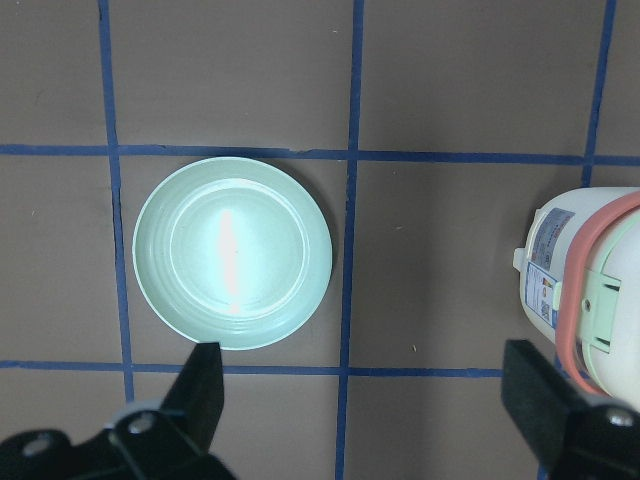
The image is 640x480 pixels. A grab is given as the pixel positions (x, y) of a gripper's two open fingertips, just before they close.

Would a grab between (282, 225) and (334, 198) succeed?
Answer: Yes

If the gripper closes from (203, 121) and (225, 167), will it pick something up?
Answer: No

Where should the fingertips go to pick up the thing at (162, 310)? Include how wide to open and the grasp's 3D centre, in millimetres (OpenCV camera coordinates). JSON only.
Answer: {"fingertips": [[158, 174], [191, 209]], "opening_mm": 49, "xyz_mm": [-153, -49, 476]}

